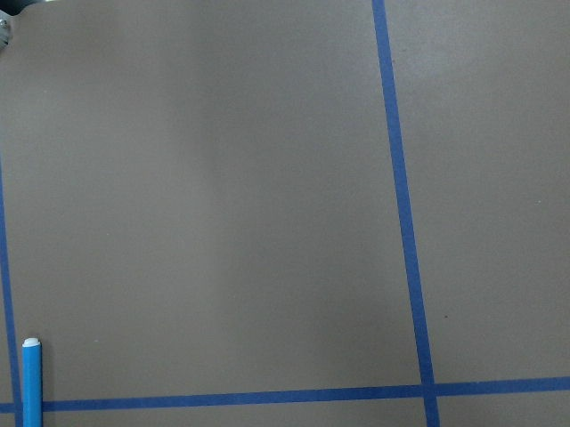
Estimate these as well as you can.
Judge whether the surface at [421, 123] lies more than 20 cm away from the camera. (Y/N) Y
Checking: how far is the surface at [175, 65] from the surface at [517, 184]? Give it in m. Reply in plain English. The distance from the surface at [175, 65] to the surface at [517, 184] is 0.316 m.
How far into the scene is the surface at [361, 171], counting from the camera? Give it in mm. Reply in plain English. The estimated depth of the surface at [361, 171] from the camera is 347 mm.
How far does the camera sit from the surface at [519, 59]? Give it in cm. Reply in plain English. From the lens, the surface at [519, 59] is about 32.4 cm away.
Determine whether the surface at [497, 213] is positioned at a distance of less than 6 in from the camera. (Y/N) N
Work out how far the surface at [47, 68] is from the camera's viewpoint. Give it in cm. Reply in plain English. Along the camera's viewing axis, the surface at [47, 68] is 41.7 cm out.
